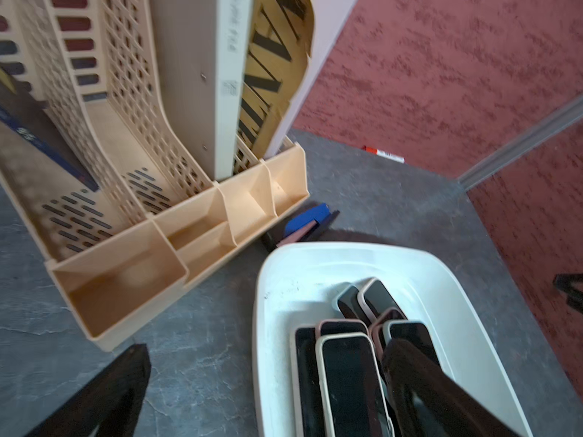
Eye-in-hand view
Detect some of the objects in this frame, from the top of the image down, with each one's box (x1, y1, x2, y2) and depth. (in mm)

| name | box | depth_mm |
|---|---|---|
| blue plastic object | [283, 203, 330, 238] | 431 |
| white plastic bin | [253, 242, 532, 437] | 374 |
| smartphone | [358, 278, 402, 321] | 392 |
| smartphone | [334, 283, 371, 326] | 362 |
| smartphone | [369, 307, 406, 361] | 333 |
| smartphone | [316, 319, 368, 340] | 308 |
| smartphone | [383, 320, 440, 366] | 333 |
| smartphone | [290, 325, 326, 437] | 268 |
| smartphone | [315, 332, 394, 437] | 267 |

